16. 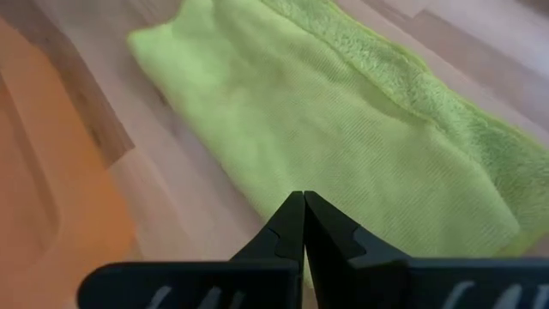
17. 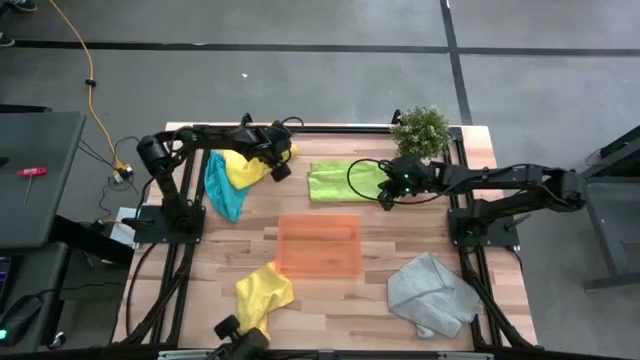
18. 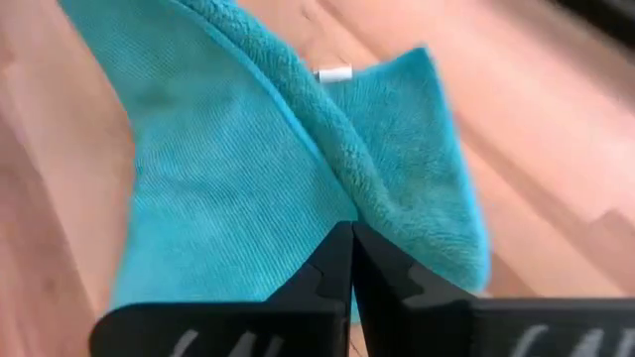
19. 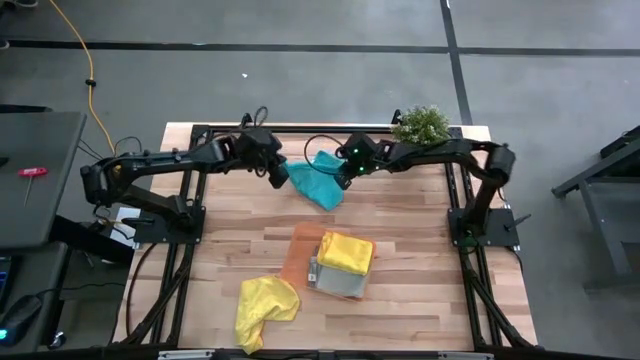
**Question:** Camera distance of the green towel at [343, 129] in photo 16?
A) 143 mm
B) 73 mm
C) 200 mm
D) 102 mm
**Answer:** C)

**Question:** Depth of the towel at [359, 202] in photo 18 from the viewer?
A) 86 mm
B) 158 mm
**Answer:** B)

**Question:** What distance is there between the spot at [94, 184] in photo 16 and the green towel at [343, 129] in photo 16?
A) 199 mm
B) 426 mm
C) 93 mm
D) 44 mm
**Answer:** A)

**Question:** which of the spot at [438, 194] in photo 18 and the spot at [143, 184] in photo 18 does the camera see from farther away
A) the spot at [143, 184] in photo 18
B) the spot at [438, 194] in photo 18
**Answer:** A)

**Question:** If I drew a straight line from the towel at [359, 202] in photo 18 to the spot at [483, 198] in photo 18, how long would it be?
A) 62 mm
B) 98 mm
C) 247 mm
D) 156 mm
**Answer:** A)

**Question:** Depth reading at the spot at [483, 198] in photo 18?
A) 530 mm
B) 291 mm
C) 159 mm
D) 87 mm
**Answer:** C)

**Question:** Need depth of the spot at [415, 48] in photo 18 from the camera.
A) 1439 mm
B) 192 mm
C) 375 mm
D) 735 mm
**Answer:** B)

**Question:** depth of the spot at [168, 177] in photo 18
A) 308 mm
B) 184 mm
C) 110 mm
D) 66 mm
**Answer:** B)

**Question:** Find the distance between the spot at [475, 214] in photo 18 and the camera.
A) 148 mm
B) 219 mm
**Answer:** A)

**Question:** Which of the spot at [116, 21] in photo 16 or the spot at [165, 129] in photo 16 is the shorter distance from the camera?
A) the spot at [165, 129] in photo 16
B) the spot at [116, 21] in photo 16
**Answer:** A)

